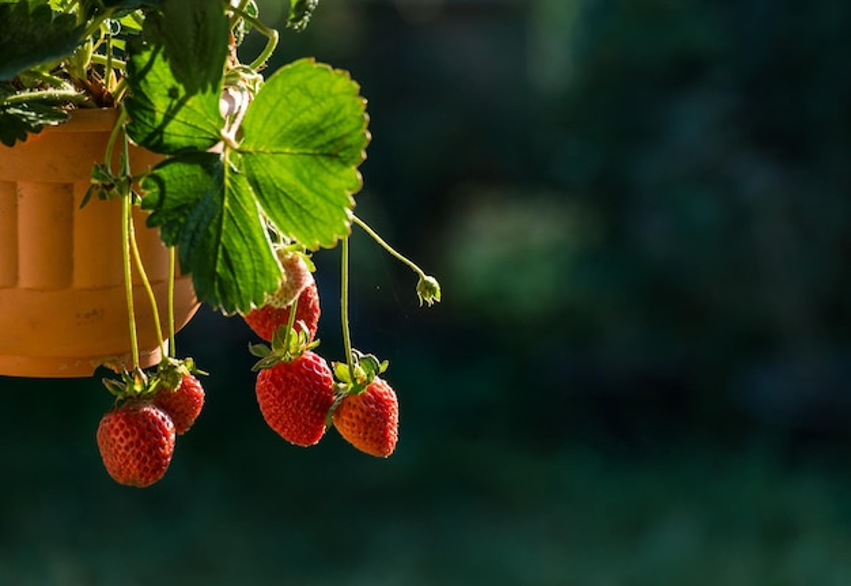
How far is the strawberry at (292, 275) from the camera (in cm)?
180.1
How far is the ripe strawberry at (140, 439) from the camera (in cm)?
179.8
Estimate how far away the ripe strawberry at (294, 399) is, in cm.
182.9
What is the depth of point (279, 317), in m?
1.846
